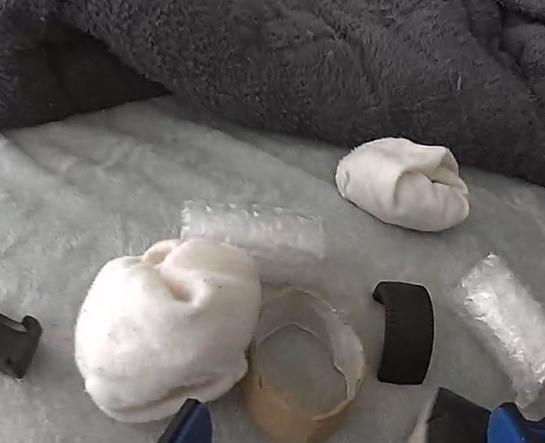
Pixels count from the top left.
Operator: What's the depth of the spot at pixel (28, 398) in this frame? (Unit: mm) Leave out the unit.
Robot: 136
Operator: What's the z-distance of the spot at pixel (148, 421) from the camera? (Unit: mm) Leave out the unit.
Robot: 130
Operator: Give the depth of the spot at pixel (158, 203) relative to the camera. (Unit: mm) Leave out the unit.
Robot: 225
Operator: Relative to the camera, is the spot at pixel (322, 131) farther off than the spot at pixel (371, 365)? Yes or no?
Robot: Yes
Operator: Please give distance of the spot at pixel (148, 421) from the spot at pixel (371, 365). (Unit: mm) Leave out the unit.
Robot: 91
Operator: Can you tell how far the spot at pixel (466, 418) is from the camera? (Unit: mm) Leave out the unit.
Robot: 134
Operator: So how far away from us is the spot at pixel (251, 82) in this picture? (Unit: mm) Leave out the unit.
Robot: 260
